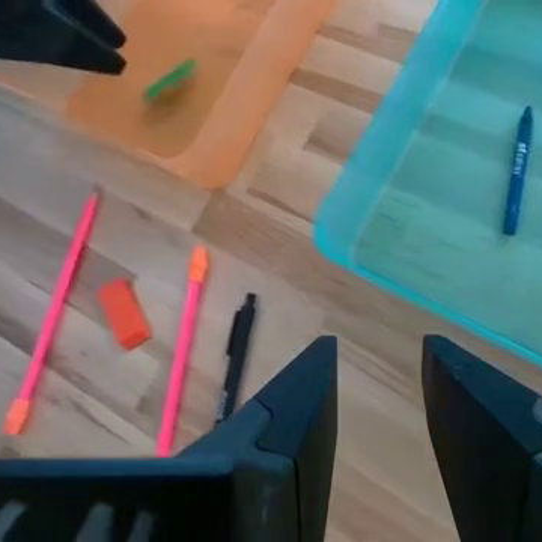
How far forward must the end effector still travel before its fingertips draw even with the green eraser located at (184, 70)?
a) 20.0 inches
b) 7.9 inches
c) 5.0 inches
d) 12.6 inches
d
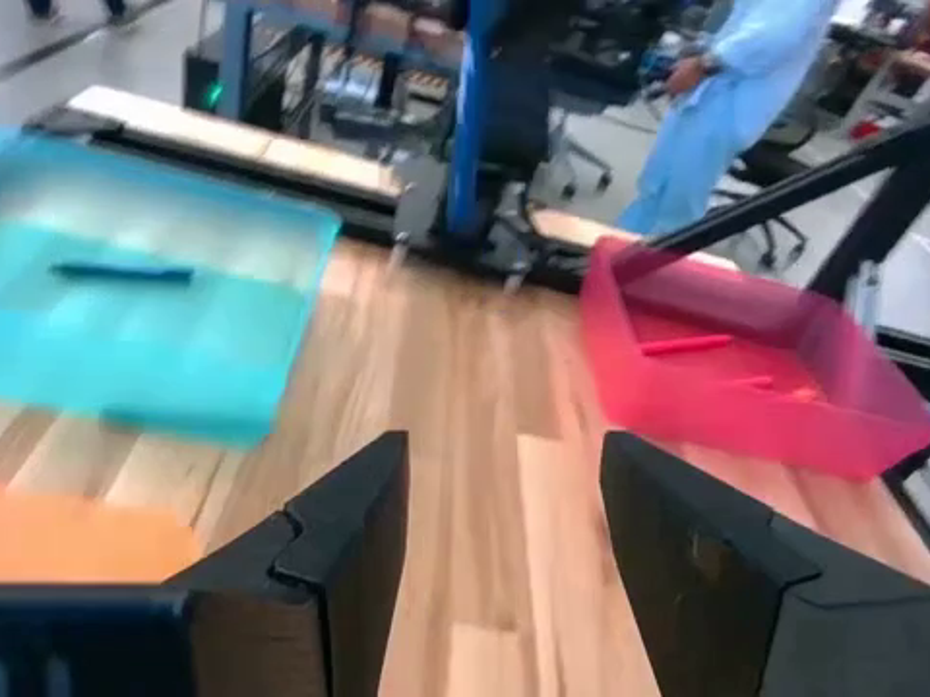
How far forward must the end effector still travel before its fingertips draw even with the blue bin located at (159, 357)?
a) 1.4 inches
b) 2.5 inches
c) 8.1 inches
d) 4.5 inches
c
